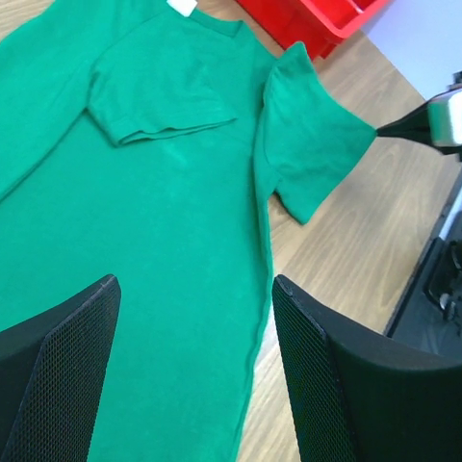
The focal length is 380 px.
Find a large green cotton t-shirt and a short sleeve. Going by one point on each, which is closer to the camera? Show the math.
Large green cotton t-shirt: at (122, 139), depth: about 38.0 cm
Short sleeve: at (315, 141), depth: about 49.3 cm
Depths: 38.0 < 49.3
Answer: large green cotton t-shirt
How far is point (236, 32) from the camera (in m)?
0.52
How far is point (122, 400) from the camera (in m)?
0.30
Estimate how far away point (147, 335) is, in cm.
32.9
